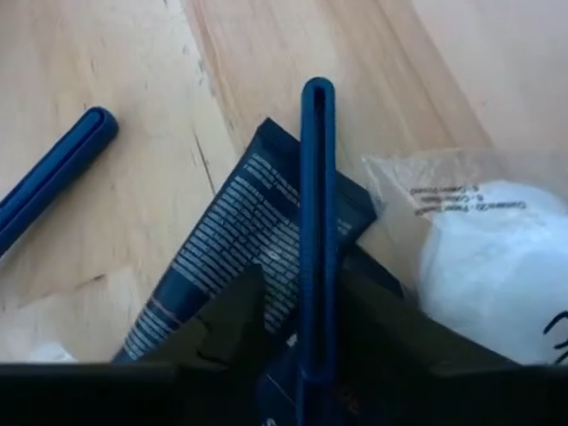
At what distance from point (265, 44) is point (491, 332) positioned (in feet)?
0.342

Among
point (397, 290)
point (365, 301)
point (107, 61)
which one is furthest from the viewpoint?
point (107, 61)

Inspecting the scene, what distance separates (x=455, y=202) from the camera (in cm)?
9.8

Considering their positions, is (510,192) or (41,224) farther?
(41,224)

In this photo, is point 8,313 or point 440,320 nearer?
point 440,320

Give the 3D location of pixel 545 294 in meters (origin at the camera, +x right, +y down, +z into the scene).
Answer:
(0.052, 0.016, 0.080)

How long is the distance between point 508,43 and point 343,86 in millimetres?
50

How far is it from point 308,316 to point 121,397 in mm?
64

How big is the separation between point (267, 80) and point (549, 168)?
0.087m

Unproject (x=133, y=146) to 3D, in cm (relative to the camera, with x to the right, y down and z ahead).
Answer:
(-5.1, -2.2, 12.7)

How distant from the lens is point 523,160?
0.373ft

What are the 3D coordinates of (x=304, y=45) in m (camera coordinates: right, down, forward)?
(0.007, -0.054, 0.125)

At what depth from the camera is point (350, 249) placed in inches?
4.30

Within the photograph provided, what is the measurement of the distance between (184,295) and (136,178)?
0.047 metres

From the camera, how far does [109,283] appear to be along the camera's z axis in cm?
12.1

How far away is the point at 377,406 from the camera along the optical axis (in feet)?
0.251

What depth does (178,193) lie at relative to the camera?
0.403 feet

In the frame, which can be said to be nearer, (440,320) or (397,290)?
(440,320)

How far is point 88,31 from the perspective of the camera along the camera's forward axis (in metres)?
0.134

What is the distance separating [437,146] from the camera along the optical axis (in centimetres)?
11.7

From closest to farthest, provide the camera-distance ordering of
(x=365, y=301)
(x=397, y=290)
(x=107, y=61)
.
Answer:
(x=365, y=301) → (x=397, y=290) → (x=107, y=61)

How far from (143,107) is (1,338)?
90mm

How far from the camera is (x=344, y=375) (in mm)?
97
